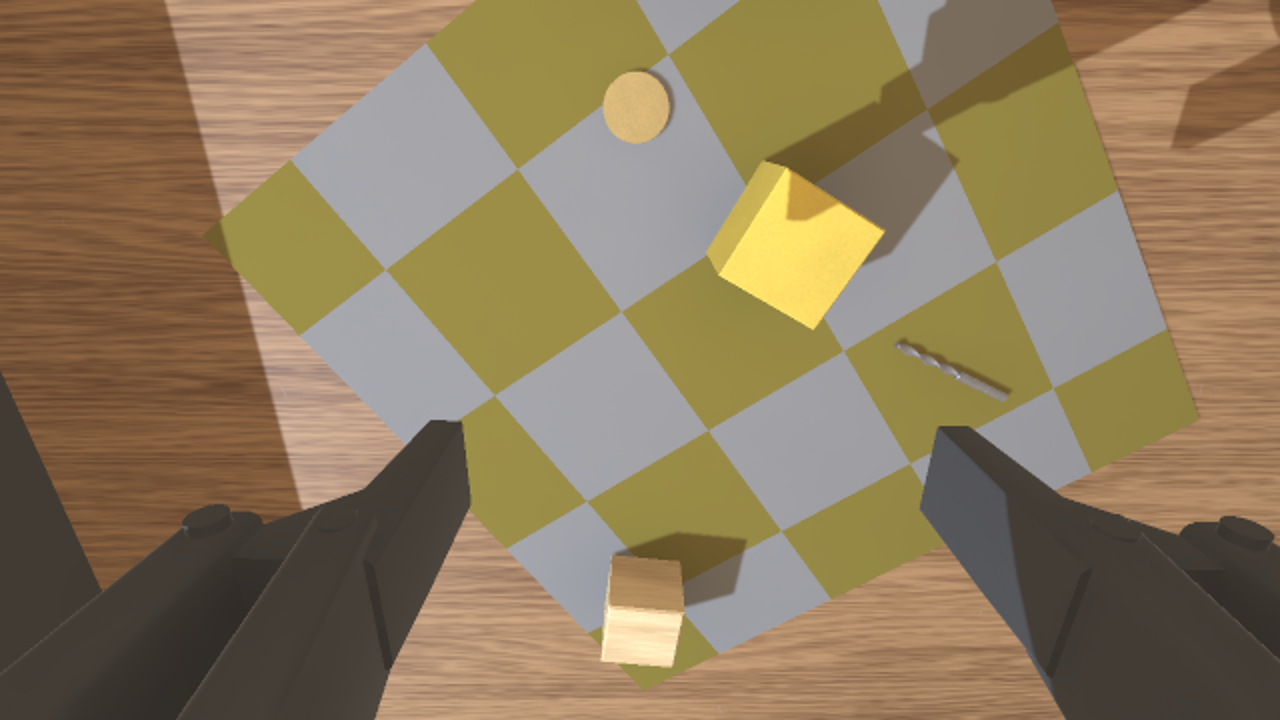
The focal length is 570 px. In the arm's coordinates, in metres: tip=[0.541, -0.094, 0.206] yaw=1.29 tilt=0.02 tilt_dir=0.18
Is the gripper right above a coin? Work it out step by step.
Coin: at (637, 107)
Where the gripper would land: (667, 294)
Gap right in the image ≈ -0.011 m
Gap up in the image ≈ 0.060 m
Image right, in the arm's axes = (cos(yaw), sin(yaw)) = (cos(1.29), sin(1.29)) = (0.277, 0.961)
Image up, in the arm's axes = (-sin(yaw), cos(yaw)) = (-0.961, 0.277)
Move = gap right × image right + gap up × image up = -0.011 × (0.277, 0.961) + 0.060 × (-0.961, 0.277) = (-0.061, 0.006) m
New position = tip + move = (0.541, -0.094) + (-0.061, 0.006) = (0.480, -0.088) m
Distance to move = √((-0.061)² + 0.006²) = 0.061 m
Lined up (within 0.02 m)? 0.061 ≥ 0.02, so no
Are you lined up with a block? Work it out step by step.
Block: at (793, 245)
Where the gripper would land: (667, 294)
Gap right in the image ≈ 0.033 m
Gap up in the image ≈ 0.024 m
Image right, in the arm's axes = (cos(yaw), sin(yaw)) = (cos(1.29), sin(1.29)) = (0.277, 0.961)
Image up, in the arm's axes = (-sin(yaw), cos(yaw)) = (-0.961, 0.277)
Move = gap right × image right + gap up × image up = 0.033 × (0.277, 0.961) + 0.024 × (-0.961, 0.277) = (-0.014, 0.038) m
New position = tip + move = (0.541, -0.094) + (-0.014, 0.038) = (0.527, -0.056) m
Distance to move = √((-0.014)² + 0.038²) = 0.040 m
Lined up (within 0.02 m)? 0.040 ≥ 0.02, so no
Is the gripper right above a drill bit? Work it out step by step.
Drill bit: at (957, 375)
Where the gripper would land: (667, 294)
Gap right in the image ≈ 0.106 m
Gap up in the image ≈ -0.029 m
Image right, in the arm's axes = (cos(yaw), sin(yaw)) = (cos(1.29), sin(1.29)) = (0.277, 0.961)
Image up, in the arm's axes = (-sin(yaw), cos(yaw)) = (-0.961, 0.277)
Move = gap right × image right + gap up × image up = 0.106 × (0.277, 0.961) + (-0.029) × (-0.961, 0.277) = (0.057, 0.094) m
New position = tip + move = (0.541, -0.094) + (0.057, 0.094) = (0.598, 0.000) m
Distance to move = √(0.057² + 0.094²) = 0.110 m
Lined up (within 0.02 m)? 0.110 ≥ 0.02, so no
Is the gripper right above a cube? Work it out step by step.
Cube: at (643, 611)
Where the gripper would land: (667, 294)
Gap right in the image ≈ -0.008 m
Gap up in the image ≈ -0.116 m
Image right, in the arm's axes = (cos(yaw), sin(yaw)) = (cos(1.29), sin(1.29)) = (0.277, 0.961)
Image up, in the arm's axes = (-sin(yaw), cos(yaw)) = (-0.961, 0.277)
Move = gap right × image right + gap up × image up = -0.008 × (0.277, 0.961) + (-0.116) × (-0.961, 0.277) = (0.109, -0.040) m
New position = tip + move = (0.541, -0.094) + (0.109, -0.040) = (0.650, -0.134) m
Distance to move = √(0.109² + (-0.040)²) = 0.116 m
Lined up (within 0.02 m)? 0.116 ≥ 0.02, so no
